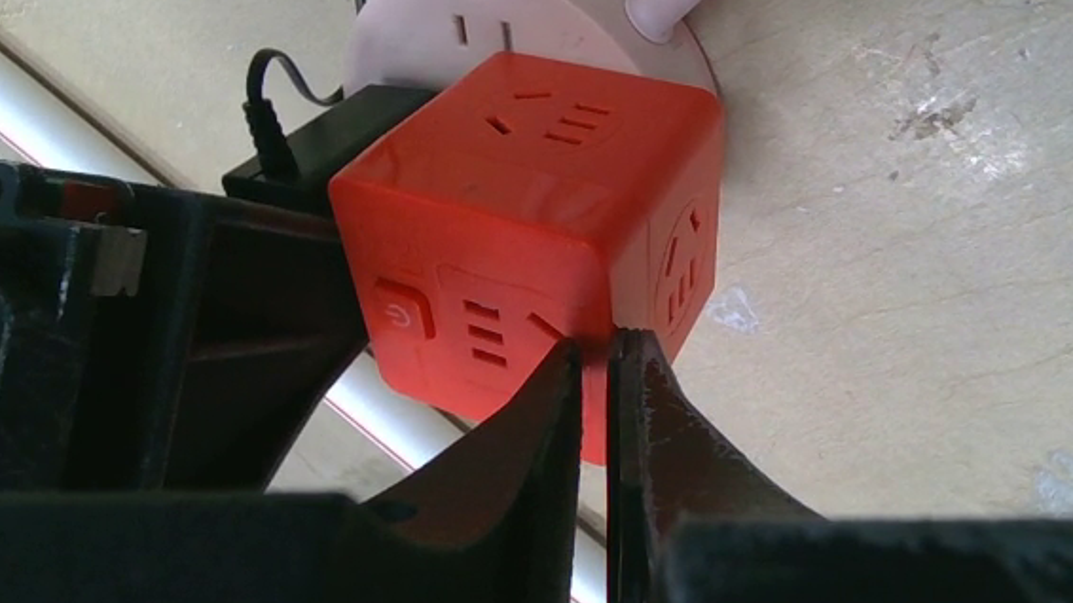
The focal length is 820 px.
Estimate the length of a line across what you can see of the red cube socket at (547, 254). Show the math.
Actual span ≈ 8.1 cm
Opposite edges: (334, 212), (712, 288)
Span in pixels = sqrt((712 - 334)^2 + (288 - 212)^2) = 386 px
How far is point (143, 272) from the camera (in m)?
0.117
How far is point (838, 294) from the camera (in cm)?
23.0
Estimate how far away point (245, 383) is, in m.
0.144
